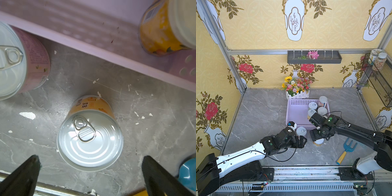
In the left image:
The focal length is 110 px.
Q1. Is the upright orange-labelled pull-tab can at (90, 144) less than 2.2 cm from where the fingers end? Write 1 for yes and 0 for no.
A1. 0

